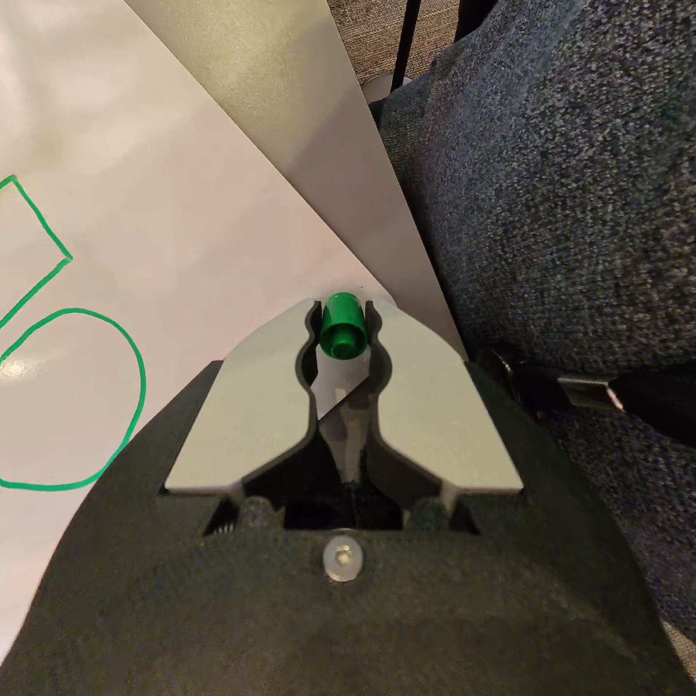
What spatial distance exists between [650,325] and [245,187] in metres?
0.153

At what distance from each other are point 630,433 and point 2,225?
247 millimetres

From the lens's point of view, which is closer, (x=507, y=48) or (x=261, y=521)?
(x=261, y=521)

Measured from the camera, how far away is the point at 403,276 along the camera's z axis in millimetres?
149

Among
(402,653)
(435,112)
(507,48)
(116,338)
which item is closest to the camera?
(402,653)

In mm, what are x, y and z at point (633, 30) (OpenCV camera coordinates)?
(65, -72, 72)

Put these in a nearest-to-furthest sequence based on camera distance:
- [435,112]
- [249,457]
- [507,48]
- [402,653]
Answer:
[402,653], [249,457], [507,48], [435,112]

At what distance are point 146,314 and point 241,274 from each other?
0.045m

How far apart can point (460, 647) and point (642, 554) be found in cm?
9.0

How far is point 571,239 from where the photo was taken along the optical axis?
87mm

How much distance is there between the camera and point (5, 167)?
0.145 metres

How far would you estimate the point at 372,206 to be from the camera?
0.494 feet

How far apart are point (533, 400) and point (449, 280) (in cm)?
6.3

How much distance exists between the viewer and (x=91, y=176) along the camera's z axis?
14.7cm

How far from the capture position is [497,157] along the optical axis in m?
0.107

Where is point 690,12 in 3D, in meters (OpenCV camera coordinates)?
(0.068, -0.067, 0.063)

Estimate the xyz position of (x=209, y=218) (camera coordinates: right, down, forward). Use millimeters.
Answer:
(-63, -60, 147)

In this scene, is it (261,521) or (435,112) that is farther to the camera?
(435,112)

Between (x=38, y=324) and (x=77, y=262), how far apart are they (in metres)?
0.031

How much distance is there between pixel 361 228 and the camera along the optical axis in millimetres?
150

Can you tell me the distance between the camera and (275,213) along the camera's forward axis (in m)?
0.148

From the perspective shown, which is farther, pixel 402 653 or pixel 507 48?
pixel 507 48

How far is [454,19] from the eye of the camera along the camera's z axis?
0.963 m
